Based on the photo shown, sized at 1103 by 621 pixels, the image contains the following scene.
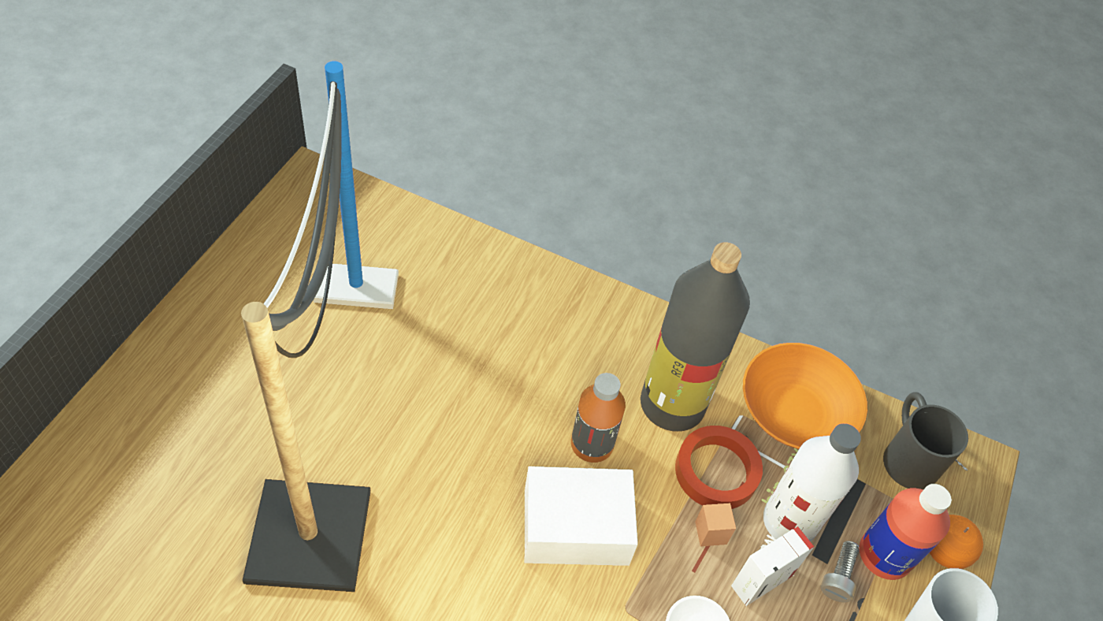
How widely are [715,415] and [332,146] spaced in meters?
0.598

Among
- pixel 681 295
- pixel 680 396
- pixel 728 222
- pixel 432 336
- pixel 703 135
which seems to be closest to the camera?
pixel 681 295

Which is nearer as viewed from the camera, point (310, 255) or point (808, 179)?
point (310, 255)

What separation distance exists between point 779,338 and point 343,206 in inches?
56.17

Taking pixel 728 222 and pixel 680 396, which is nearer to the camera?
pixel 680 396

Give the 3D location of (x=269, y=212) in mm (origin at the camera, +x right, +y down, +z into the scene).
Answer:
(-405, -141, 1471)

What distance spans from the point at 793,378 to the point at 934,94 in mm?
1950

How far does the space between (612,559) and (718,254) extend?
0.380 m

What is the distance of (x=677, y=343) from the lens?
46.45 inches

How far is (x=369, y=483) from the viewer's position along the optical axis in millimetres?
1237

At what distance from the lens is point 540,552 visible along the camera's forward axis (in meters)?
1.171

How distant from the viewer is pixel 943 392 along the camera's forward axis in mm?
2374

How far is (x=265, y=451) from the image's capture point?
1.249m

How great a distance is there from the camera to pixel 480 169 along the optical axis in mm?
2656

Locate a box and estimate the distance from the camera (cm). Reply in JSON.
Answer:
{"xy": [580, 516], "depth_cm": 116.8}

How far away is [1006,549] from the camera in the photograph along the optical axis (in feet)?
7.061

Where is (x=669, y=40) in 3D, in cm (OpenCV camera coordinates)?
(34.9, -80.0, 303.1)

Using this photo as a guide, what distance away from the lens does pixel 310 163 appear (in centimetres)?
153.4
